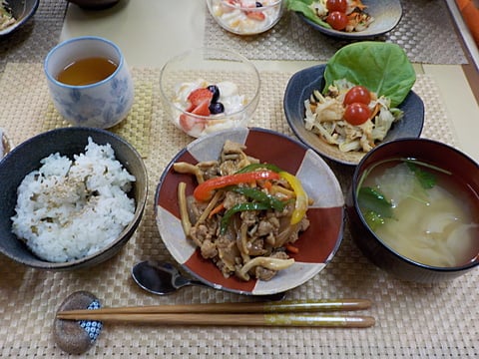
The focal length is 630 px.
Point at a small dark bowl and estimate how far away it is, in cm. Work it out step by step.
Position in the image: (332, 151)
Edge pixels: (283, 104), (421, 131)
Span in the image = √((421 − 283)² + (131 − 104)²) = 141 px
Real span ≈ 12.9 cm
Distance from the camera = focal length × real span ÷ span in the image = 630 × 12.9 ÷ 141 = 57.6 cm
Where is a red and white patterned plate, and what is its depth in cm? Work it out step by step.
Position in the image: (288, 162)
Edge pixels: (155, 201), (342, 213)
Span in the image = √((342 − 155)² + (213 − 201)²) = 187 px
Real span ≈ 14.8 cm
Distance from the camera = focal length × real span ÷ span in the image = 630 × 14.8 ÷ 187 = 49.9 cm
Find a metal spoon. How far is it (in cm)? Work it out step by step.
Position in the image: (170, 278)
Edge pixels: (132, 272), (281, 298)
Span in the image = √((281 − 132)² + (298 − 272)²) = 151 px
Real span ≈ 11.6 cm
Distance from the camera = focal length × real span ÷ span in the image = 630 × 11.6 ÷ 151 = 48.4 cm
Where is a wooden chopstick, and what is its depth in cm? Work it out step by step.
Position in the image: (236, 319)
Edge pixels: (74, 316), (373, 322)
Span in the image = √((373 − 74)² + (322 − 316)²) = 299 px
Real span ≈ 22.2 cm
Distance from the camera = focal length × real span ÷ span in the image = 630 × 22.2 ÷ 299 = 46.8 cm
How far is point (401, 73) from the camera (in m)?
0.600
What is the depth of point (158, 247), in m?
0.503
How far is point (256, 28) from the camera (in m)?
0.676
